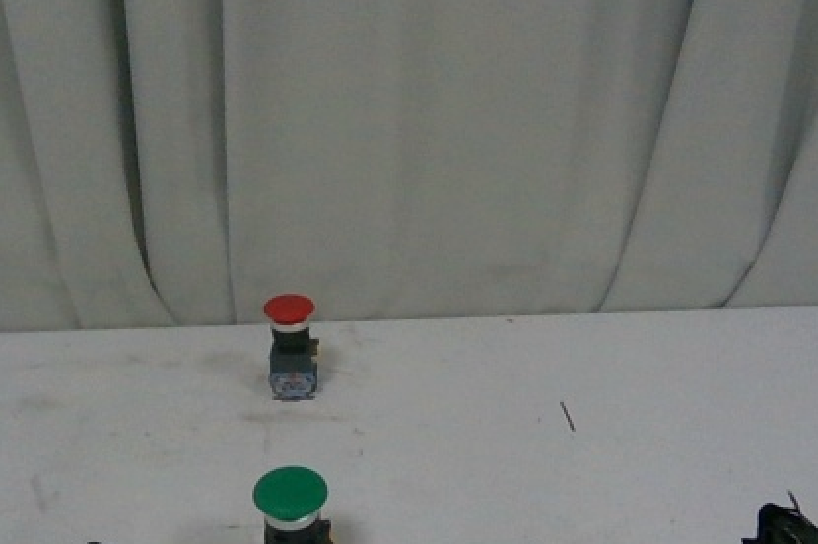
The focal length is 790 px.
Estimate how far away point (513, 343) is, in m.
0.69
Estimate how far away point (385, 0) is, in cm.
55.8
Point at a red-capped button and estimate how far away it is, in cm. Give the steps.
Location: (288, 310)
Opposite edges: (265, 309), (314, 309)
Span in the image = 314 - 265 = 49 px
True span ≈ 3.7 cm
Depth = focal length · true span / span in the image = 790 · 3.7 / 49 = 59.7 cm
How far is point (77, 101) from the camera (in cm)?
58.6
